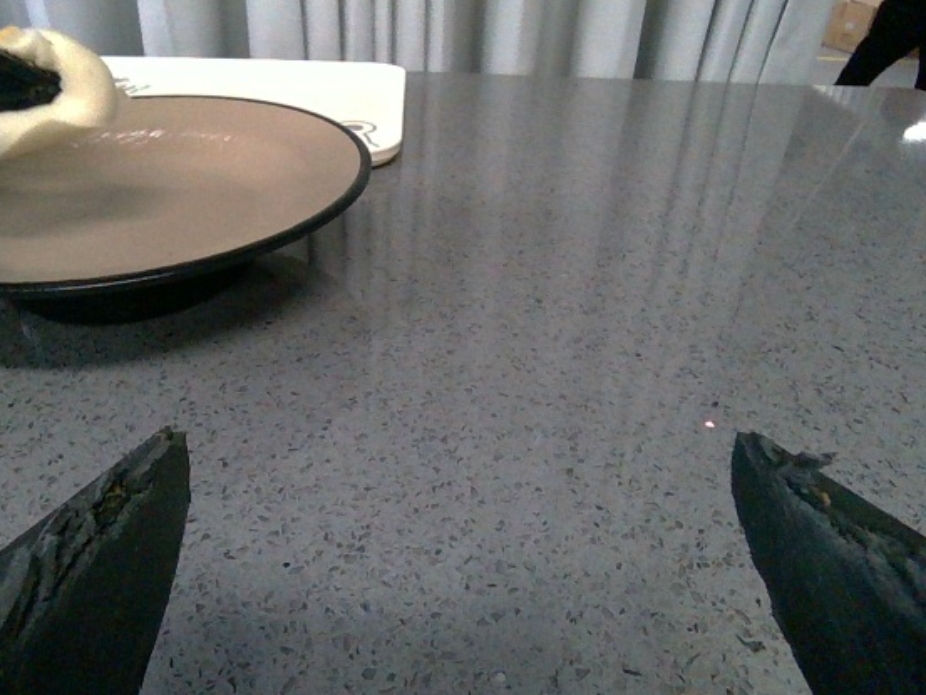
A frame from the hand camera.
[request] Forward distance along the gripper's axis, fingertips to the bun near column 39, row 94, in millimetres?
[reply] About 173 mm.
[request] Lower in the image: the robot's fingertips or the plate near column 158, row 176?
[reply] The robot's fingertips are lower in the image.
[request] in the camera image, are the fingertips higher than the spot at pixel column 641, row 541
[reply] Yes.
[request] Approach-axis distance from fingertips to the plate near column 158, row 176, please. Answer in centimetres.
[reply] 26 cm in the pointing direction.
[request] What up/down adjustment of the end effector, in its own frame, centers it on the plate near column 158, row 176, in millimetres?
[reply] You'd move 50 mm down.
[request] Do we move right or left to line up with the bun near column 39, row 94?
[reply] Looks like left.
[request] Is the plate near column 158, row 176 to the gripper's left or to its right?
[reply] I'm going with left.
